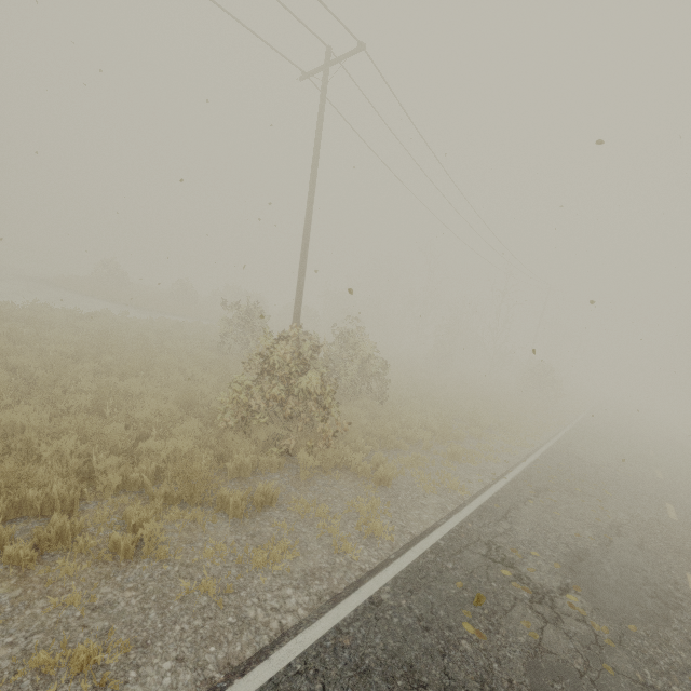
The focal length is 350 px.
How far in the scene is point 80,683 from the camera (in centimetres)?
294

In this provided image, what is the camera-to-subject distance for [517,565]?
225 inches

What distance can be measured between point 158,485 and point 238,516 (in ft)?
5.19

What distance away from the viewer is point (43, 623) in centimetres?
332

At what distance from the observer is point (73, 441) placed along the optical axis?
572cm

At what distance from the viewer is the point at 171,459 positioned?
6270 mm

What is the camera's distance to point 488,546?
6.05 m

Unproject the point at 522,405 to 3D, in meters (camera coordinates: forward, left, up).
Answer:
(22.44, -11.46, -3.89)

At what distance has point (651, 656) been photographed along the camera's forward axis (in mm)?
4430

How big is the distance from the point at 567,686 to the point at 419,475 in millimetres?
5001

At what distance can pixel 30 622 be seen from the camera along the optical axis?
3.30 metres

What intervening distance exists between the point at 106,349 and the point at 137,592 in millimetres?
9853

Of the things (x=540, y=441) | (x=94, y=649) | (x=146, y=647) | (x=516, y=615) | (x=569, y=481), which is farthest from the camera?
(x=540, y=441)

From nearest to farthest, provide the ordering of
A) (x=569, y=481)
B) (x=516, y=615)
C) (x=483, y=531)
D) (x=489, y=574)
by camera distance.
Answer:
1. (x=516, y=615)
2. (x=489, y=574)
3. (x=483, y=531)
4. (x=569, y=481)

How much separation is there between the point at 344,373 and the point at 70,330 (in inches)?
413

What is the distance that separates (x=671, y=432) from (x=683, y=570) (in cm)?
2995

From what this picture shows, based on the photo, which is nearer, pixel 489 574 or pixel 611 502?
pixel 489 574

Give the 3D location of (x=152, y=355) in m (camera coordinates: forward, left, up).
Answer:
(12.40, 6.92, -0.37)

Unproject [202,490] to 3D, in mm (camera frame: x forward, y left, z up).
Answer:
(5227, 2164, -2197)

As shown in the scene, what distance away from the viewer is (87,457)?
6023 mm

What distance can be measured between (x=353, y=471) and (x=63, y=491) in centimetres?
529

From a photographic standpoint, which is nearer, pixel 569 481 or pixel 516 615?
pixel 516 615

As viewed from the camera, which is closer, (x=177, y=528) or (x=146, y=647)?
(x=146, y=647)
